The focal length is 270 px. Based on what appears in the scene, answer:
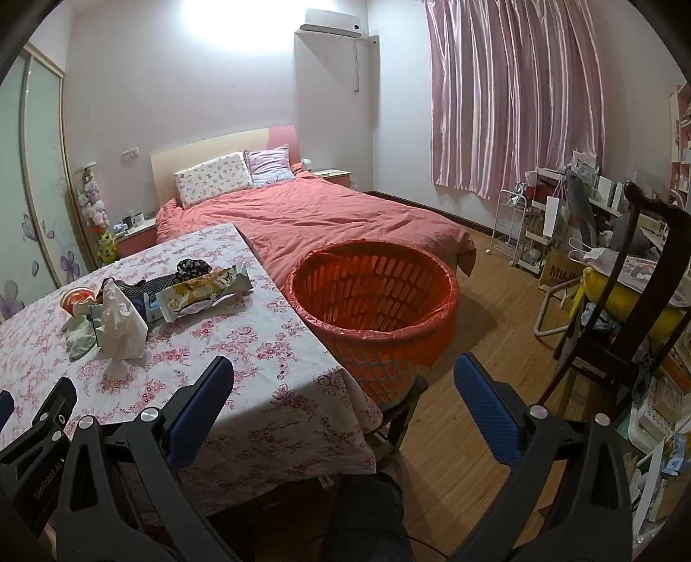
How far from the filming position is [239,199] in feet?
6.173

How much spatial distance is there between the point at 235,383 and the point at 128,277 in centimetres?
42.2

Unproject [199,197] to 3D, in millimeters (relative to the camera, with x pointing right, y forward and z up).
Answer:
(-1192, 1874, 688)

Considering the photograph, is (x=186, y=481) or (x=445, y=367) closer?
(x=186, y=481)

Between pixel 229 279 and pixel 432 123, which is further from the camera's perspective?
pixel 432 123

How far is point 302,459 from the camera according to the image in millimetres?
271

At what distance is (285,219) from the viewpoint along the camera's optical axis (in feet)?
4.644

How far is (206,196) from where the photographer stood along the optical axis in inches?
75.02

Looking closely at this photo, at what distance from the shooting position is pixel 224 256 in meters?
0.483

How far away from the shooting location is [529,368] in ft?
3.255

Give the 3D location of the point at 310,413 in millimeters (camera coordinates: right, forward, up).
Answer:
(-35, 247, -133)

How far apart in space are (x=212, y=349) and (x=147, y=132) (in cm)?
244.7

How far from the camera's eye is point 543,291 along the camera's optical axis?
1480 millimetres

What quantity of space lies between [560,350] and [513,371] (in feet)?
0.976

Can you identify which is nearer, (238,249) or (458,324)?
(238,249)

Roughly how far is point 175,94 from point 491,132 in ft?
9.133

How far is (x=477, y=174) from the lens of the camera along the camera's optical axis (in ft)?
6.850

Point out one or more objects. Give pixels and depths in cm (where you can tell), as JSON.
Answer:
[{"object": "dark chair", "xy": [649, 302]}, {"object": "bed", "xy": [324, 216], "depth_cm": 139.7}, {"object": "orange basket", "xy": [375, 302], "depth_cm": 56.9}]
